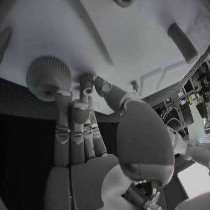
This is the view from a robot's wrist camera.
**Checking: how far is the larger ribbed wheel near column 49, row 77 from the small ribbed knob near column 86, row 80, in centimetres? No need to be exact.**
5

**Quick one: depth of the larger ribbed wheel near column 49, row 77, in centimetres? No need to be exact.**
6

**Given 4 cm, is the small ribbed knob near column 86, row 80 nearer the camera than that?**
No.

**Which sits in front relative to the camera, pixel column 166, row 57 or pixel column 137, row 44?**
pixel column 137, row 44

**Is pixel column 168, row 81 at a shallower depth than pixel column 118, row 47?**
No.

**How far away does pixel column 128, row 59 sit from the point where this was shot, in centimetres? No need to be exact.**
9

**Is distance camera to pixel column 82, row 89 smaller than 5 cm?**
No.

